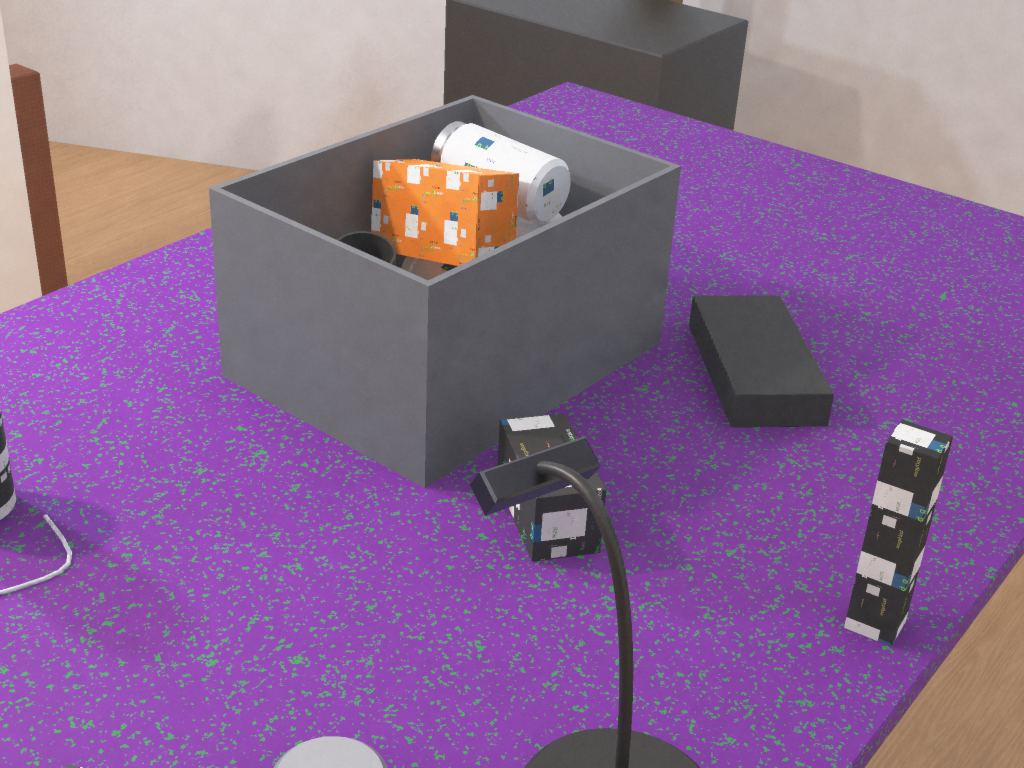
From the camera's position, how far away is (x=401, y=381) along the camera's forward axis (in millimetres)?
1305

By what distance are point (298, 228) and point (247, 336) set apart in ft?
0.571

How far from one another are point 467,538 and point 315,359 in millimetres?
249

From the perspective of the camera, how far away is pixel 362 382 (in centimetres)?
134.5

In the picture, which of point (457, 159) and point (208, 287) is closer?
point (457, 159)

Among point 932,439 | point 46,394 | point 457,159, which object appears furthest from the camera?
point 457,159

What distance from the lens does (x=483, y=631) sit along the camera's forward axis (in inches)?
46.15

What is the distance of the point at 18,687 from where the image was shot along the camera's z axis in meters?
1.091

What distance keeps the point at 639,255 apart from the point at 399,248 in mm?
264

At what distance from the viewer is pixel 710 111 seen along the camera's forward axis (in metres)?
3.132

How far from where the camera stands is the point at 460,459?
4.509 feet

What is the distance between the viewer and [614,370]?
1.552 meters

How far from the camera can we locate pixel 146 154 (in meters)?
4.245

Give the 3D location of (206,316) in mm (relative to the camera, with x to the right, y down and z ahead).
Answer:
(-356, -79, 1614)

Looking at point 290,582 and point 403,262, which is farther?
point 403,262

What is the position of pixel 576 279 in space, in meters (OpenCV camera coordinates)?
(0.066, -0.107, 1.418)

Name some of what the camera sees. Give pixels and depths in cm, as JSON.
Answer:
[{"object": "box", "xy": [897, 530], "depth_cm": 112.7}]

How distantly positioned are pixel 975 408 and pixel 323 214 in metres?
0.746
